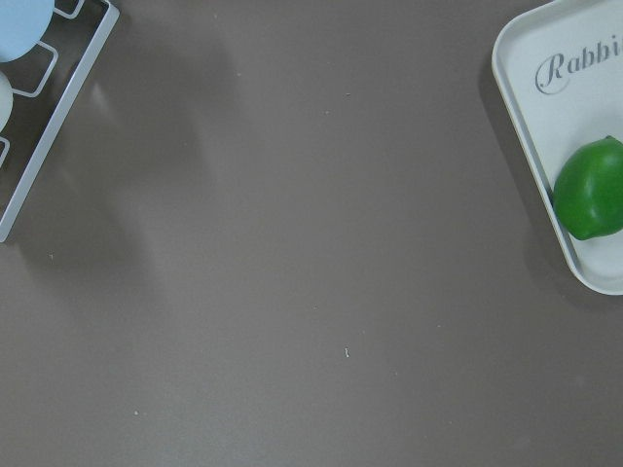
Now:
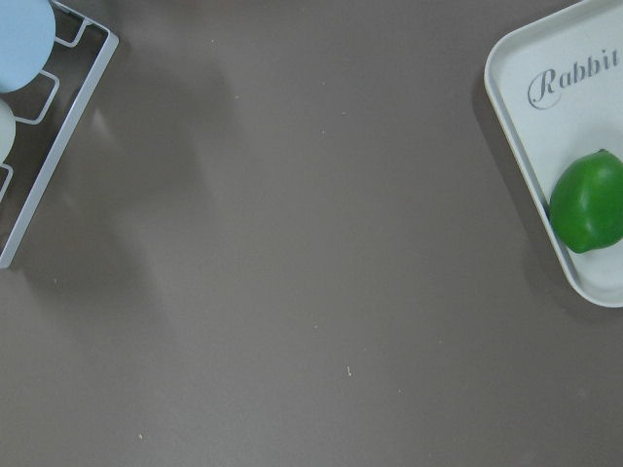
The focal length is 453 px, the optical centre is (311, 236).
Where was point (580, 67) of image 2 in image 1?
[589, 53]
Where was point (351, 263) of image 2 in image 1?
[352, 245]
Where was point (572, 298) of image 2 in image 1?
[573, 285]
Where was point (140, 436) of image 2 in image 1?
[136, 414]
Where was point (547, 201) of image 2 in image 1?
[551, 188]
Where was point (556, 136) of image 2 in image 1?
[562, 122]
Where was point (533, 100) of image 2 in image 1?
[541, 85]
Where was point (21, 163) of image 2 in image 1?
[18, 137]
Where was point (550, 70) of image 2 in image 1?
[558, 55]
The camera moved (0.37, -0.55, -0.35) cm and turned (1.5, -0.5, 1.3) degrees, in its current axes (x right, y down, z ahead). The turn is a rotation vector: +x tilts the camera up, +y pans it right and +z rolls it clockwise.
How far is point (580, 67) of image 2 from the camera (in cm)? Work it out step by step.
Same point in image 1: (589, 53)
Lens distortion: small
Corrected for the turn = (589, 53) rotated by (-1.5, 0.5, -1.3) degrees = (587, 59)
Shift in y = 59 − 67 = -8 px, too small to triangulate
Depth by eye ≈ 34.5 cm
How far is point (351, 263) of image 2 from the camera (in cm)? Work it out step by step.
Same point in image 1: (352, 245)
Lens distortion: small
Corrected for the turn = (352, 245) rotated by (-1.5, 0.5, -1.3) degrees = (356, 256)
Shift in y = 256 − 263 = -7 px, too small to triangulate
Depth by eye ≈ 36.5 cm
